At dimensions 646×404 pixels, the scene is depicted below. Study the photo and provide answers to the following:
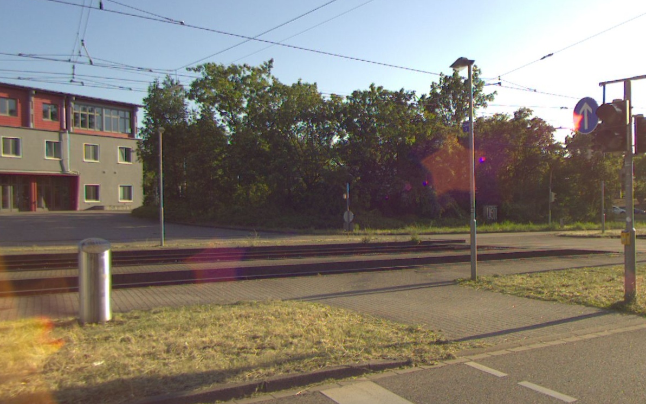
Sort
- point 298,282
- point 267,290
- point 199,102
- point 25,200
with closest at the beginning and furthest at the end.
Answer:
point 267,290
point 298,282
point 199,102
point 25,200

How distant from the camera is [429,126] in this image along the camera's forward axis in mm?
44978

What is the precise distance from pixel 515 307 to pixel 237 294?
14.3ft

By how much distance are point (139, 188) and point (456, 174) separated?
3756cm

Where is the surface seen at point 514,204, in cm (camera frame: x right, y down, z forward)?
(1866, 22, 5056)

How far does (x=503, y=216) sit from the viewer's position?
5012 centimetres

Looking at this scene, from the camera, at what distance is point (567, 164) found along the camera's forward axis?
189 ft

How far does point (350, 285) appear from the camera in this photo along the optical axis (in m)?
9.81

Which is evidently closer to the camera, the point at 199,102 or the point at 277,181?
the point at 277,181

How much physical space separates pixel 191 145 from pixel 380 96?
16.6m

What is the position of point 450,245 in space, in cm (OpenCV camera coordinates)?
(509, 166, 2096)

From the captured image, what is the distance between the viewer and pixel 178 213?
44.6 m

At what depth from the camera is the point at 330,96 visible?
161 ft

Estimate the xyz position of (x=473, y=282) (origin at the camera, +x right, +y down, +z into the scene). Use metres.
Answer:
(2.91, 1.48, 10.07)

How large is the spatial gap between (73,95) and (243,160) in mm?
27200

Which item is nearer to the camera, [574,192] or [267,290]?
[267,290]

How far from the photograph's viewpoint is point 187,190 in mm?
50088

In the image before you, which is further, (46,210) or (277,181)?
(46,210)

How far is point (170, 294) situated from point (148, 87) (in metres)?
42.5

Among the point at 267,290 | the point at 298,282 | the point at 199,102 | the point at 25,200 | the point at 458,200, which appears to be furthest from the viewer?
the point at 25,200

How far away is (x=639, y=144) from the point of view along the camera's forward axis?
26.2ft

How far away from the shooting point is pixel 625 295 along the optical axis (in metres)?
7.97

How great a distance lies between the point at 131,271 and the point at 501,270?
27.6ft
